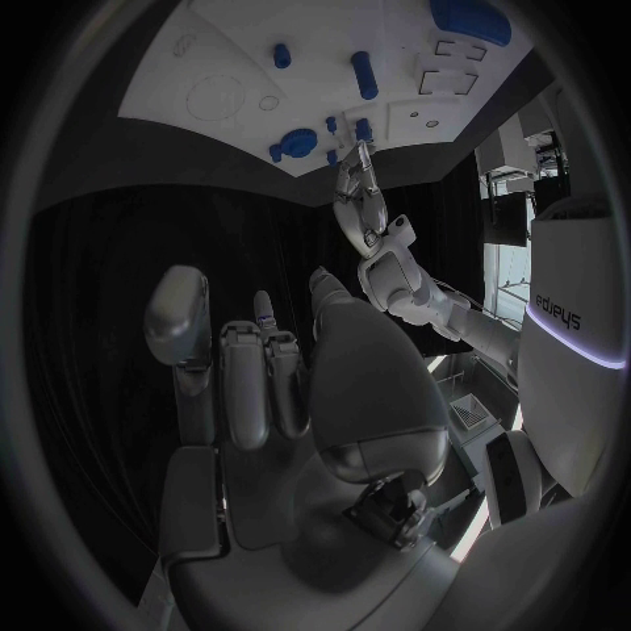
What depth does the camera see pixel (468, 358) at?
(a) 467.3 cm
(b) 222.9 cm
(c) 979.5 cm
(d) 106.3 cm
(b)
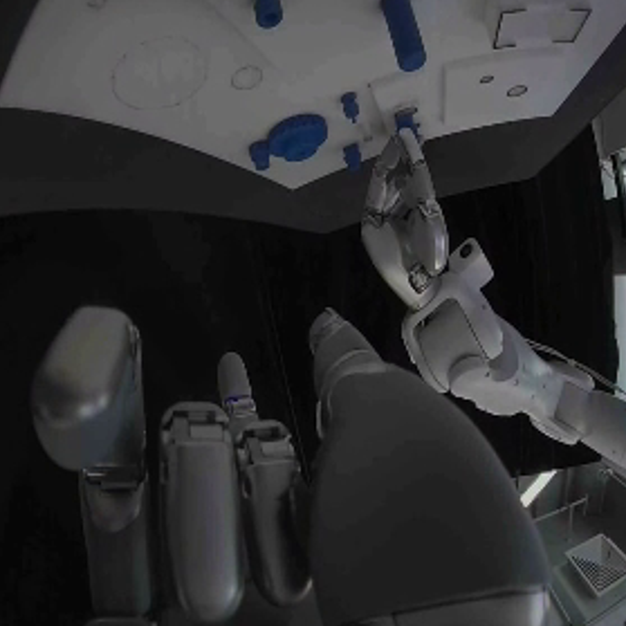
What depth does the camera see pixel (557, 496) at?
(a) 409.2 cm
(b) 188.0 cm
(b)
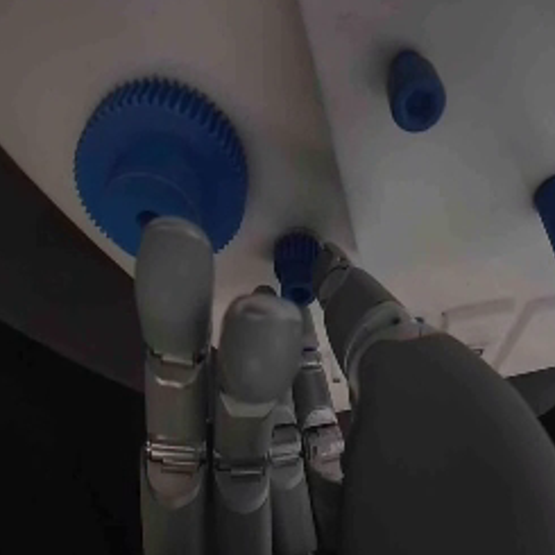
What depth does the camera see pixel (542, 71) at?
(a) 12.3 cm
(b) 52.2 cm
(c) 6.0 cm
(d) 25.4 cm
(c)
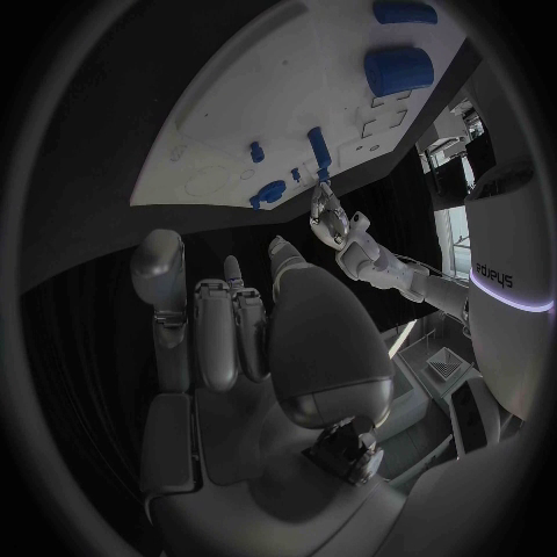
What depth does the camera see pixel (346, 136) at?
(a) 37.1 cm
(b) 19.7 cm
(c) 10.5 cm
(b)
